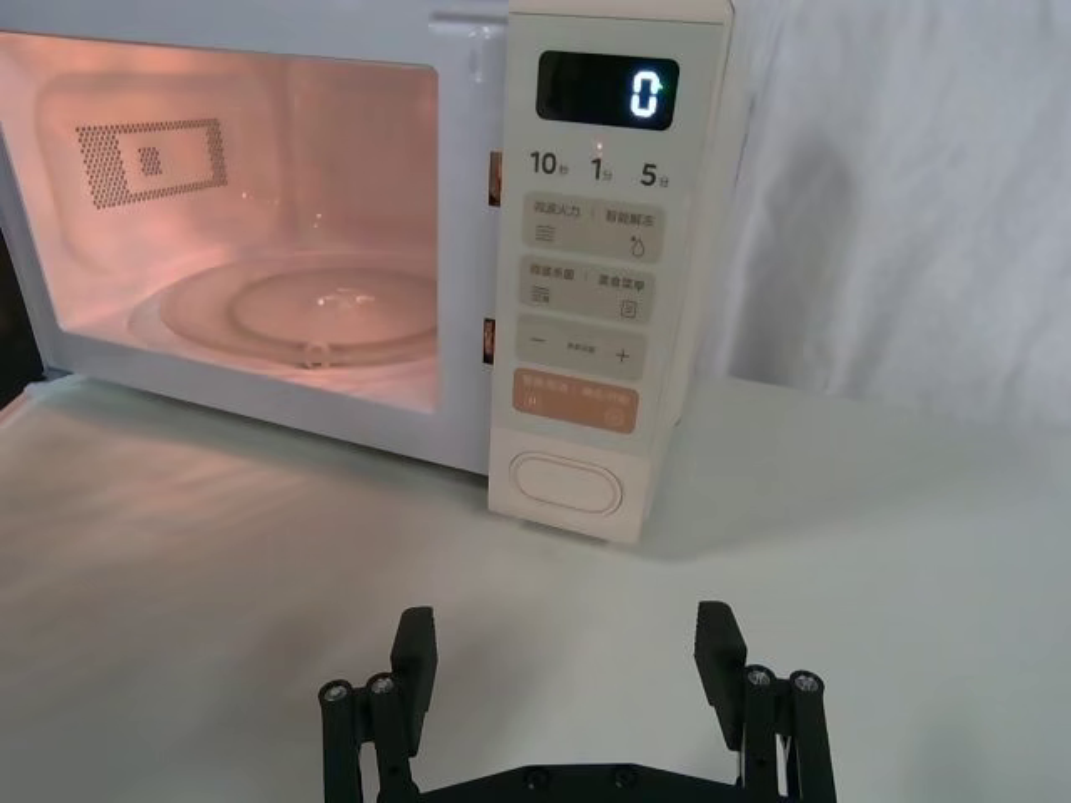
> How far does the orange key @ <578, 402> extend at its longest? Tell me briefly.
5.8cm.
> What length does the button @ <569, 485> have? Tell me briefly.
around 5.6cm
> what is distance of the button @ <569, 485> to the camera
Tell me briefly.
Maybe 32.3cm.
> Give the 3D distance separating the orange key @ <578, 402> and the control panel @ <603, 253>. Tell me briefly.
They're about 6.9cm apart.
